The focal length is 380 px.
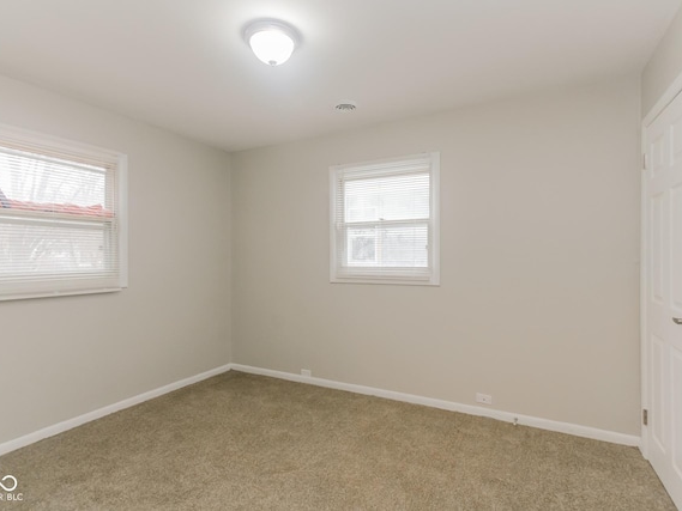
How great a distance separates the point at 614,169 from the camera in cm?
259

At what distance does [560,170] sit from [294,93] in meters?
2.06

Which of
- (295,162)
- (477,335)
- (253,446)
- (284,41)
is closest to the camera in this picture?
(284,41)

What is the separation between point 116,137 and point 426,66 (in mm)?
2609

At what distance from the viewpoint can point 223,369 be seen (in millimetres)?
4364

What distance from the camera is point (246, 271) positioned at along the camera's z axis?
4348 millimetres

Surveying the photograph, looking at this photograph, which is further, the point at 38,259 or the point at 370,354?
the point at 370,354

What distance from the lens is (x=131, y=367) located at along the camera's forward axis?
11.2 ft

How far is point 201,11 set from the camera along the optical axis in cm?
192

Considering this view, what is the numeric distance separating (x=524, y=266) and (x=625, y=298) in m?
0.67

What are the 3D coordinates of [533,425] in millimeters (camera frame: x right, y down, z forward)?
(1466, 1292, 2857)

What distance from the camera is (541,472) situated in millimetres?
2260

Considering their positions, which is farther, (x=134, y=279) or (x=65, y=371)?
(x=134, y=279)

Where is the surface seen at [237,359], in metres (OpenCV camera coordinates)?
(-1.20, 1.21, 4.44)

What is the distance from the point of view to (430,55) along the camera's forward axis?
2.33 meters

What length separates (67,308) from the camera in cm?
296

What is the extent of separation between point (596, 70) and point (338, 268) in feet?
8.37

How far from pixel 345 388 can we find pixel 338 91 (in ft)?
8.79

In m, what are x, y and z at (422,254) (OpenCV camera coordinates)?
(0.73, -0.01, 3.37)

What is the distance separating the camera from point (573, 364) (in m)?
2.74

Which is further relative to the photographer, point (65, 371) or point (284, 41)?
point (65, 371)

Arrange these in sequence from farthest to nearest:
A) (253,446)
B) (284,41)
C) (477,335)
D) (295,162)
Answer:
(295,162) → (477,335) → (253,446) → (284,41)

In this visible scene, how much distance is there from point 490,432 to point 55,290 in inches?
134
